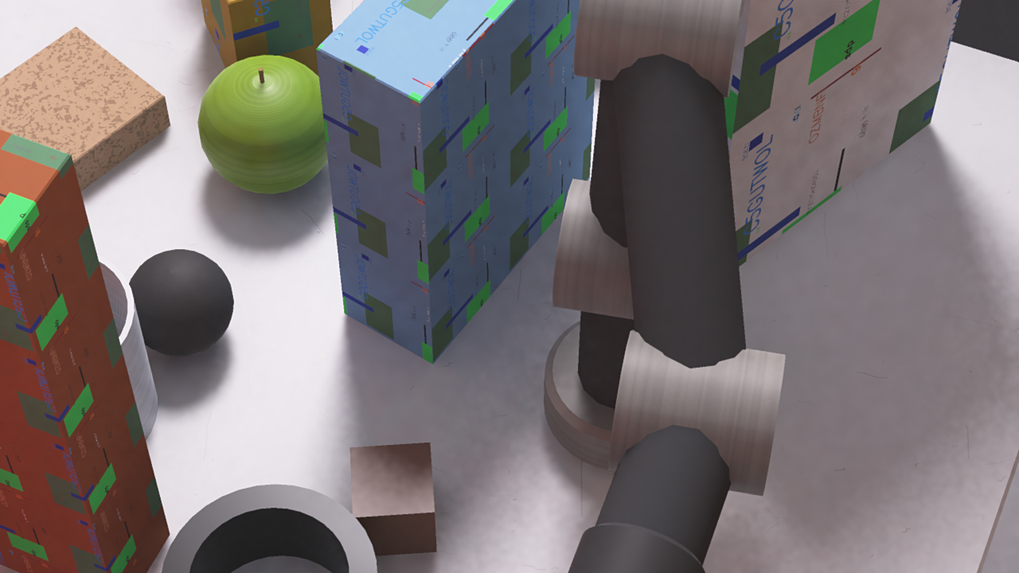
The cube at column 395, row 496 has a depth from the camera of one hundred three centimetres.
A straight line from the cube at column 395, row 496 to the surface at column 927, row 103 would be forty centimetres long.
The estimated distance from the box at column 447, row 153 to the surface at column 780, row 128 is nineteen centimetres.
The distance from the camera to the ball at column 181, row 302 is one hundred nine centimetres.
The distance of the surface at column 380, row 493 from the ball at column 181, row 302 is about fifteen centimetres.
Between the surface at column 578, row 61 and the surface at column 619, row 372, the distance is nineteen centimetres.
